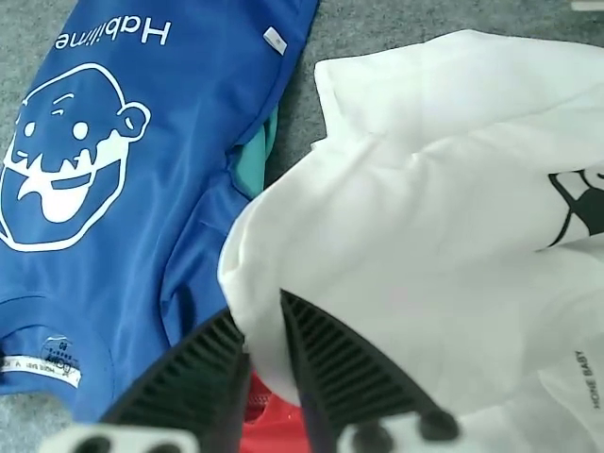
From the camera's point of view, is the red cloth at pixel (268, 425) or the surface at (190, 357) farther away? red cloth at pixel (268, 425)
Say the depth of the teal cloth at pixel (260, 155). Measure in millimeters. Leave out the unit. 248
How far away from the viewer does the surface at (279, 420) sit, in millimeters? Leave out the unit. 217
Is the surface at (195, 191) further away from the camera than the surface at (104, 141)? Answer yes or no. No
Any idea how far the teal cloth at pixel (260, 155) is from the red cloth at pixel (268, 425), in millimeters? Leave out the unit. 146
